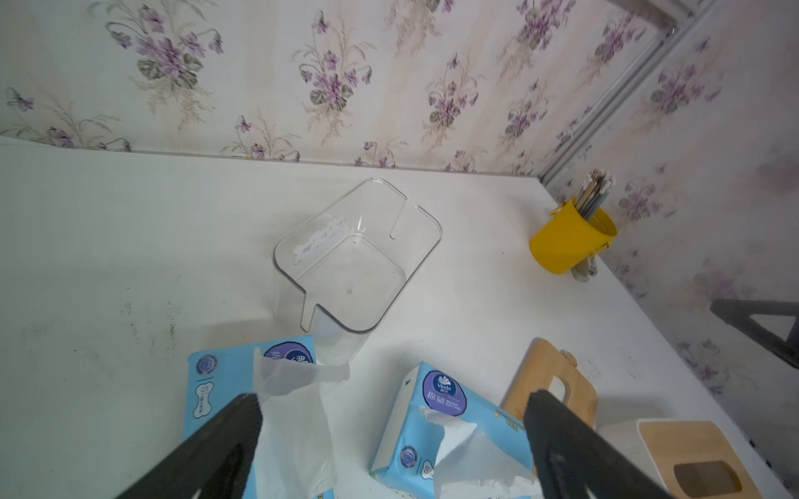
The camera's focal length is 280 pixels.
How much more must the gripper move forward for its fingers to be level with the blue pack @ (220,369)?
(1) 6 centimeters
(2) 10 centimeters
Answer: (2)
Identify whether the blue pack @ (220,369) is left or right of the gripper in the image.
(1) right
(2) left
Answer: (2)
